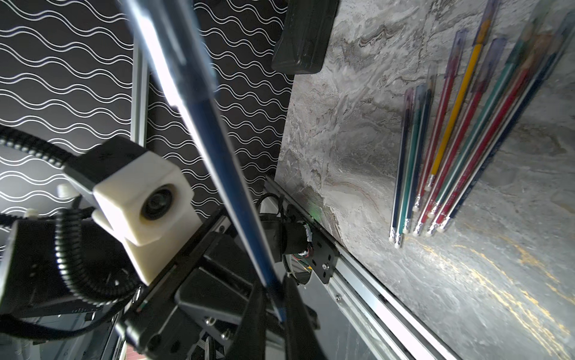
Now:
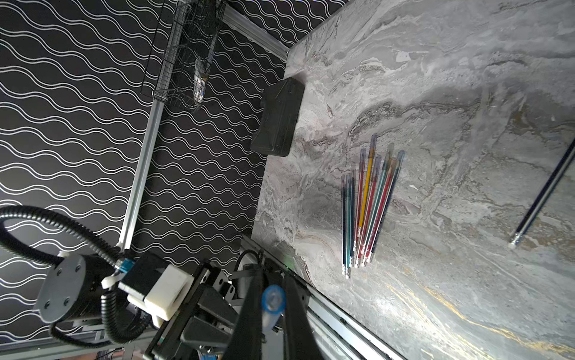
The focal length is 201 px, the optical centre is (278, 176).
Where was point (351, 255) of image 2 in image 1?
[409, 216]
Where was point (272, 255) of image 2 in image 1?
[296, 202]
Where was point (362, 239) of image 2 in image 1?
[434, 195]
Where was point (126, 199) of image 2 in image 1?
[128, 132]
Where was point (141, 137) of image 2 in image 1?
[131, 54]
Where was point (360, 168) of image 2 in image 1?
[449, 70]
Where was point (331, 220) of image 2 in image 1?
[378, 162]
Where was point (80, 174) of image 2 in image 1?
[72, 101]
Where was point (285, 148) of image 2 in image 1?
[317, 60]
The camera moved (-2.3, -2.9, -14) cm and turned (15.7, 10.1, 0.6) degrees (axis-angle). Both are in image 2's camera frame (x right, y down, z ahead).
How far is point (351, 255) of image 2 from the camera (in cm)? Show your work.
Same point in image 1: (409, 216)
Lens distortion: small
Corrected for the turn = (409, 216) rotated by (-15.7, -10.1, -0.6) degrees = (373, 270)
Disparity in x = 373 − 351 = 22 px
Pixels from centre = 373 − 278 = 95 px
Depth = (focal length × move right − pixels from centre × move ahead) / disparity = (201 × (-2.3) − 95 × (-14)) / 22 = (-462.3 − (-1330)) / 22 = 867.7 / 22 = 39.4 cm
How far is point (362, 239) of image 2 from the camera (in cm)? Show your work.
Same point in image 1: (434, 195)
Lens distortion: small
Corrected for the turn = (434, 195) rotated by (-15.7, -10.1, -0.6) degrees = (391, 247)
Disparity in x = 391 − 362 = 29 px
Pixels from centre = 391 − 278 = 113 px
Depth = (focal length × move right − pixels from centre × move ahead) / disparity = (201 × (-2.3) − 113 × (-14)) / 29 = (-462.3 − (-1582)) / 29 = 1119.7 / 29 = 38.6 cm
